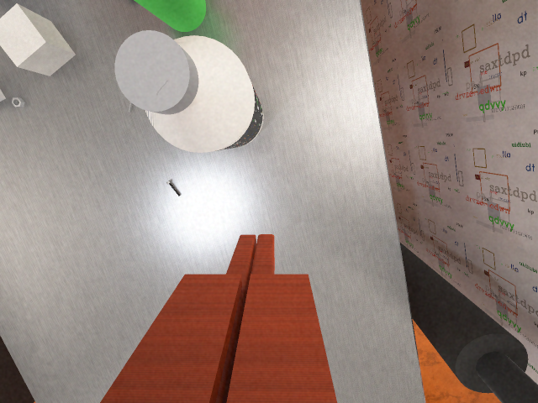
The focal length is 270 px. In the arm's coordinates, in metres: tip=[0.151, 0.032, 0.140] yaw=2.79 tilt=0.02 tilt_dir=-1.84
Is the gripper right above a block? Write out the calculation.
Block: pixel (33, 41)
Going straight down, the gripper lands at: (268, 186)
Error right in the image: about -0.223 m
Error up in the image: about 0.148 m
Image right, in the arm's axes = (cos(yaw), sin(yaw)) = (cos(2.79), sin(2.79)) = (-0.939, 0.344)
Image up, in the arm's axes = (-sin(yaw), cos(yaw)) = (-0.344, -0.939)
Move = error right * image right + error up * image up = -0.223 * (-0.939, 0.344) + 0.148 * (-0.344, -0.939) = (0.158, -0.216) m
Target = tip + move = (0.151, 0.032) + (0.158, -0.216) = (0.309, -0.184) m
Distance to move = sqrt(0.158^2 + (-0.216)^2) = 0.268 m
Lined up (within 0.02 m)? 0.268 >= 0.02, so no
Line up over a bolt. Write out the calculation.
Bolt: pixel (173, 187)
Going straight down, the gripper lands at: (268, 186)
Error right in the image: about -0.114 m
Error up in the image: about 0.000 m
Image right, in the arm's axes = (cos(yaw), sin(yaw)) = (cos(2.79), sin(2.79)) = (-0.939, 0.344)
Image up, in the arm's axes = (-sin(yaw), cos(yaw)) = (-0.344, -0.939)
Move = error right * image right + error up * image up = -0.114 * (-0.939, 0.344) + 0.000 * (-0.344, -0.939) = (0.107, -0.039) m
Target = tip + move = (0.151, 0.032) + (0.107, -0.039) = (0.258, -0.007) m
Distance to move = sqrt(0.107^2 + (-0.039)^2) = 0.114 m
Lined up already (within 0.02 m)? 0.114 >= 0.02, so no
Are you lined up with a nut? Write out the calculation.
Nut: pixel (15, 102)
Going straight down, the gripper lands at: (268, 186)
Error right in the image: about -0.286 m
Error up in the image: about 0.098 m
Image right, in the arm's axes = (cos(yaw), sin(yaw)) = (cos(2.79), sin(2.79)) = (-0.939, 0.344)
Image up, in the arm's axes = (-sin(yaw), cos(yaw)) = (-0.344, -0.939)
Move = error right * image right + error up * image up = -0.286 * (-0.939, 0.344) + 0.098 * (-0.344, -0.939) = (0.235, -0.190) m
Target = tip + move = (0.151, 0.032) + (0.235, -0.190) = (0.386, -0.158) m
Distance to move = sqrt(0.235^2 + (-0.190)^2) = 0.302 m
Lined up (within 0.02 m)? 0.302 >= 0.02, so no
